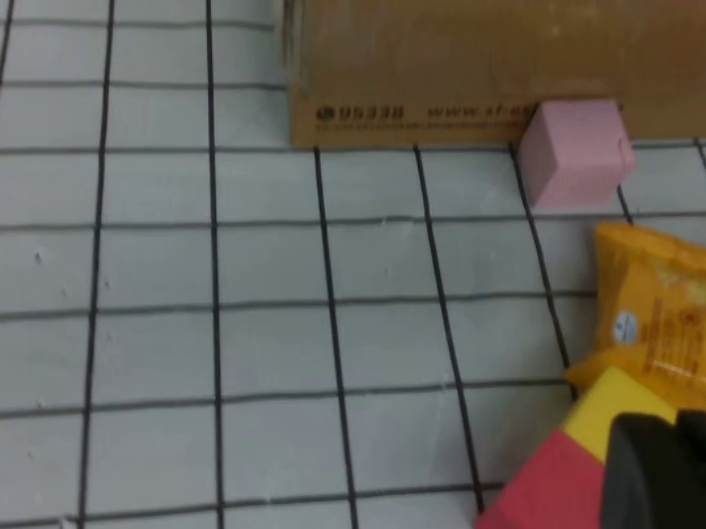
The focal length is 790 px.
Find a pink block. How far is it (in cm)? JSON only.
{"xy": [576, 152], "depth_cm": 36.3}
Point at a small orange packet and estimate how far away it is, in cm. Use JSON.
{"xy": [672, 292], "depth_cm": 33.9}
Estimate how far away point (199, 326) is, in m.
0.338
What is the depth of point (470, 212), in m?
0.385
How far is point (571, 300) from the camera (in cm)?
36.6
